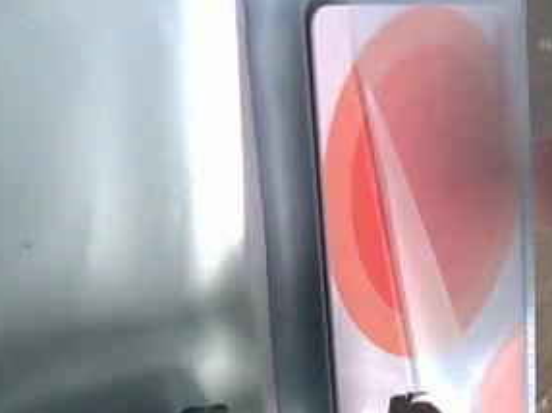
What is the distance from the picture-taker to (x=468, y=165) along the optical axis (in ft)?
0.404

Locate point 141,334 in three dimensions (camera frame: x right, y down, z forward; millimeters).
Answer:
(-16, 15, 90)

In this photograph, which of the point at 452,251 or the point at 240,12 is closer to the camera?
the point at 240,12

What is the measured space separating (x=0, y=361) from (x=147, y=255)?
2.0cm

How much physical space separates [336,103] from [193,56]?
0.020 m

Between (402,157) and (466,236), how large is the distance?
2.3cm

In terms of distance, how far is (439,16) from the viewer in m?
0.114

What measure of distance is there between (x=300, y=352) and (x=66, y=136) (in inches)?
1.75

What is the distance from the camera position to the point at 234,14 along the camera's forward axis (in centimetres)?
9.4

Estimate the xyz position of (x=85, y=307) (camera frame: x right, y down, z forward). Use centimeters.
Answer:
(-2.1, 1.1, 8.5)

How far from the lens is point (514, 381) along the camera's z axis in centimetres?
14.3

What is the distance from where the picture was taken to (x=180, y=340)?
0.094 meters

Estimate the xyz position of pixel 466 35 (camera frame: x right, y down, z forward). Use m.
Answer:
(0.031, -0.028, 0.120)

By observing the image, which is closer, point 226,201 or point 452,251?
point 226,201

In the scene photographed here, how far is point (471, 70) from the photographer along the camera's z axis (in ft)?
0.399

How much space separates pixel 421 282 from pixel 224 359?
3.4 cm

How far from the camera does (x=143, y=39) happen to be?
0.085m

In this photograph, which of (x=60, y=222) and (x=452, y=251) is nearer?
(x=60, y=222)

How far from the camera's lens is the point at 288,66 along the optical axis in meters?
0.096

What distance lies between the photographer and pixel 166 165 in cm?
8.9
